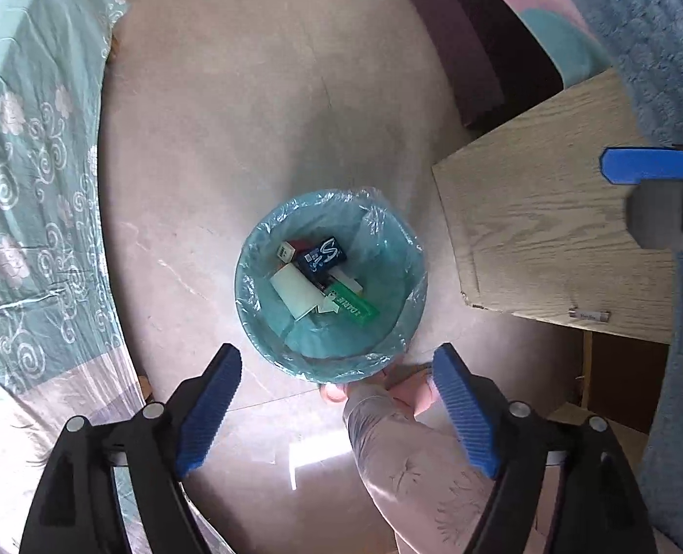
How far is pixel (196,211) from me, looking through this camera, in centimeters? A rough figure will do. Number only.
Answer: 56
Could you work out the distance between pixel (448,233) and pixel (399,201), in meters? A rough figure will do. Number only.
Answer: 0.15
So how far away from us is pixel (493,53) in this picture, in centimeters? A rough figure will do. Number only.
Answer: 50
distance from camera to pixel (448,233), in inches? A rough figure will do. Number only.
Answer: 27
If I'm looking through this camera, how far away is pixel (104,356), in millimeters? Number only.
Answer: 358
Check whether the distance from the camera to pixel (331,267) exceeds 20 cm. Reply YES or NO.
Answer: YES
